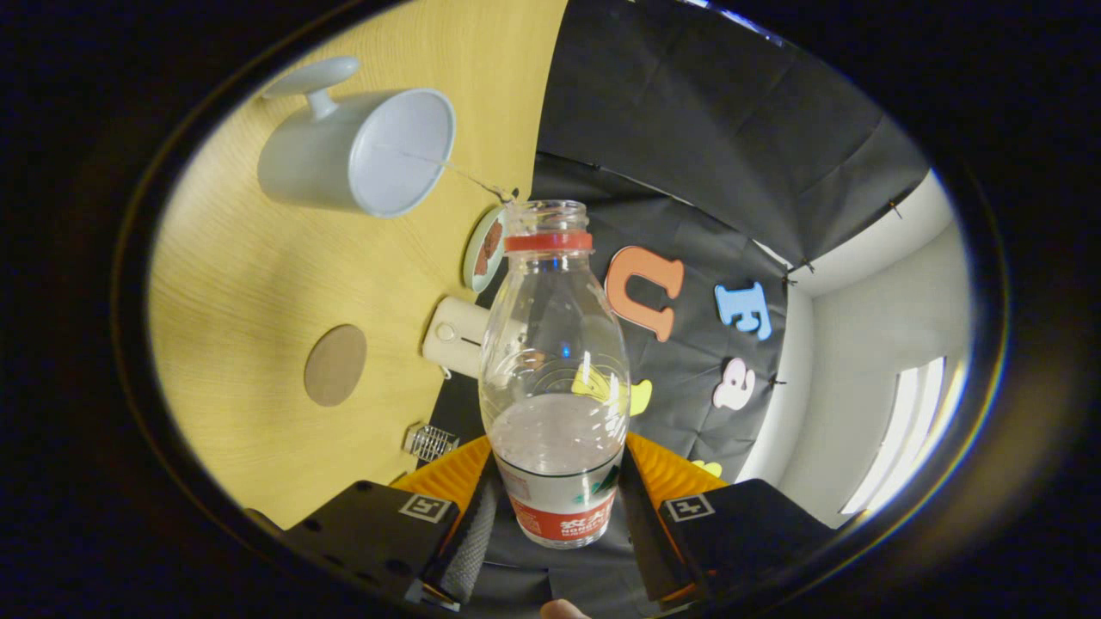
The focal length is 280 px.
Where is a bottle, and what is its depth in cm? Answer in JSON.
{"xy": [553, 378], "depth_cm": 8.8}
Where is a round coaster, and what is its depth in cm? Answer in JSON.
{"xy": [335, 364], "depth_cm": 22.8}
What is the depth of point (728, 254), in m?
1.12
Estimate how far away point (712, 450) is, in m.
0.98
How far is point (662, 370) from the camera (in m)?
0.94
